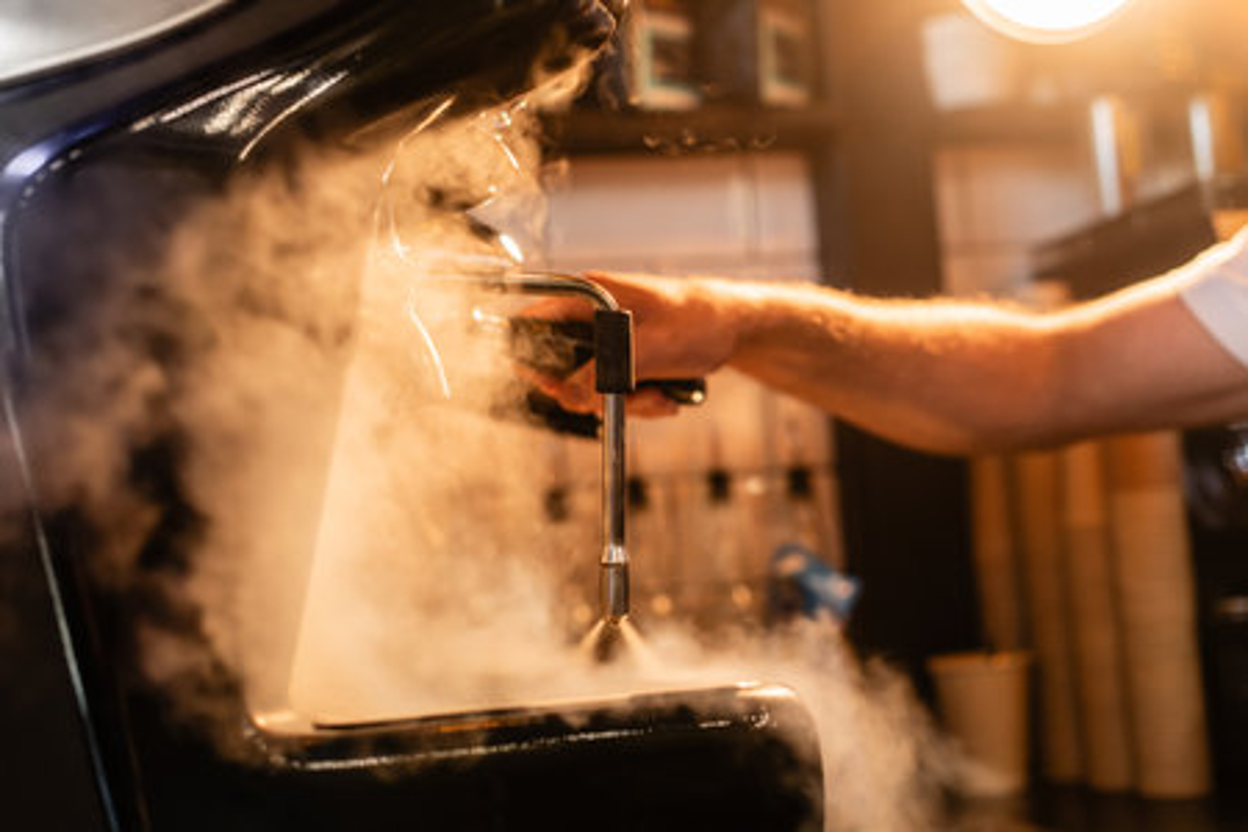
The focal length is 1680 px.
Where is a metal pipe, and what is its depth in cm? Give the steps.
Location: (608, 434)
Endpoints: (542, 273), (628, 614)
Span in the image = sqrt((628 - 542)^2 + (614 - 273)^2) = 352 px
Real span ≈ 18.1 cm
Distance = focal length * real span / span in the image = 1680 * 18.1 / 352 = 86.4 cm
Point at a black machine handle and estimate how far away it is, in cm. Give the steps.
Location: (581, 348)
Endpoints: (508, 328), (705, 395)
Span in the image = sqrt((705 - 508)^2 + (395 - 328)^2) = 208 px
Real span ≈ 11.9 cm
Distance = focal length * real span / span in the image = 1680 * 11.9 / 208 = 96.1 cm
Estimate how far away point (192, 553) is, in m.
0.813
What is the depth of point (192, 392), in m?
0.812
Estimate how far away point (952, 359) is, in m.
1.414
